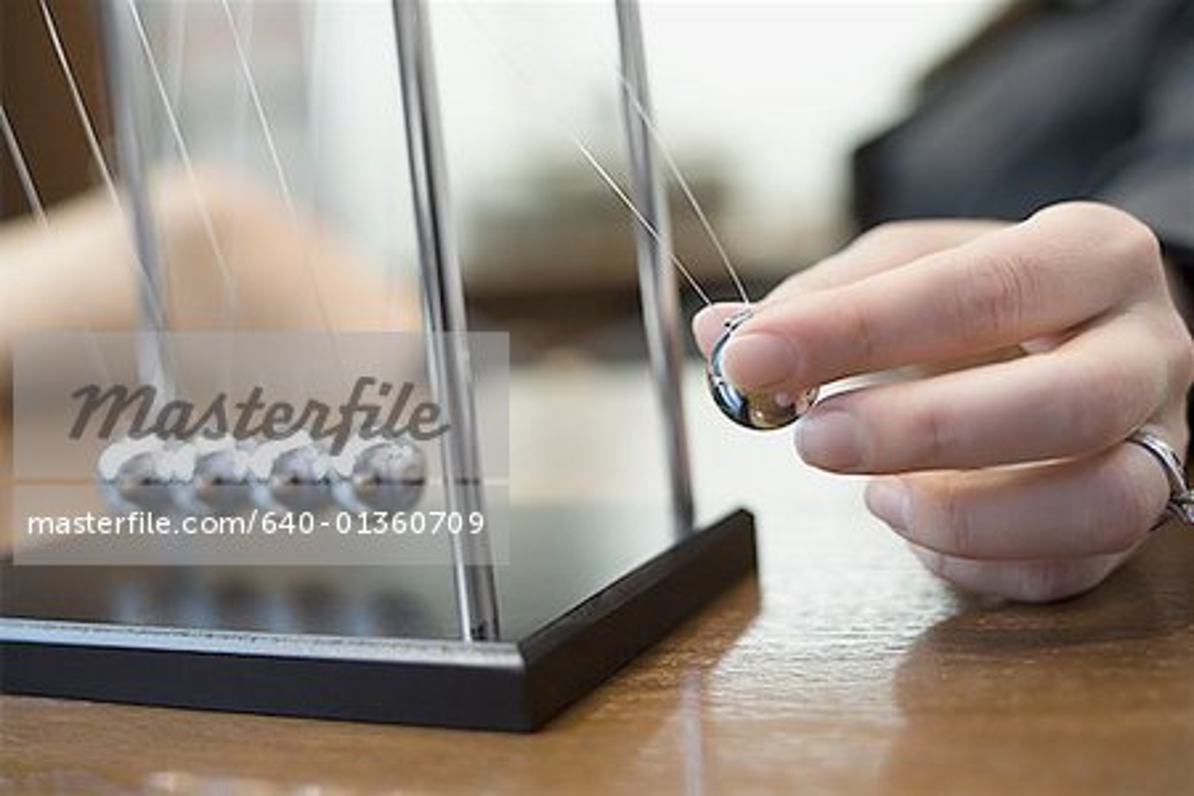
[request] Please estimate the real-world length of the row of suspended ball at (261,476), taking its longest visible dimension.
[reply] 80 mm
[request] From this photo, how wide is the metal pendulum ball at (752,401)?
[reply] 23 mm
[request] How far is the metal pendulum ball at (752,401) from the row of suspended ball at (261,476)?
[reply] 142 mm
